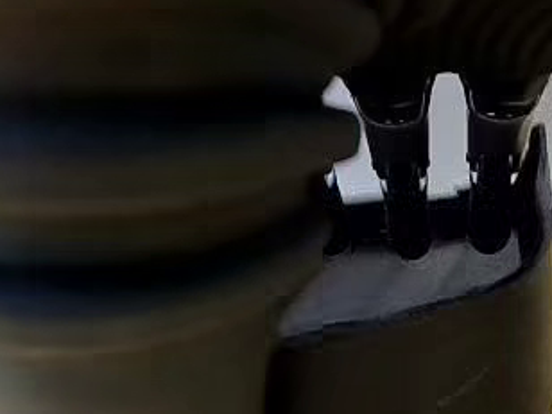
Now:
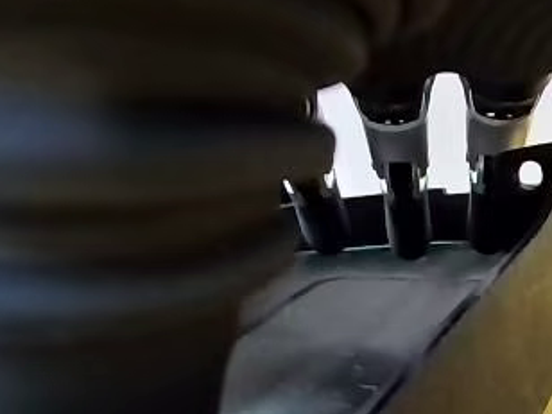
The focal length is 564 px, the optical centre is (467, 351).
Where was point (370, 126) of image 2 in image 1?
on the gripper
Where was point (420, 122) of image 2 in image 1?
on the gripper
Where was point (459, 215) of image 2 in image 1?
on the gripper
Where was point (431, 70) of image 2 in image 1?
on the gripper
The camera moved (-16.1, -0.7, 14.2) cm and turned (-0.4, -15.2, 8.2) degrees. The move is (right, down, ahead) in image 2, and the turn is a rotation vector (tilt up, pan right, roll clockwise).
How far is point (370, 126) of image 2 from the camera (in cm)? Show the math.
In image 1: it moves with the camera, so can't triangulate
Depth: about 13.9 cm
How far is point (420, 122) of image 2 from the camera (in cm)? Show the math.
In image 1: it moves with the camera, so can't triangulate
Depth: about 13.8 cm
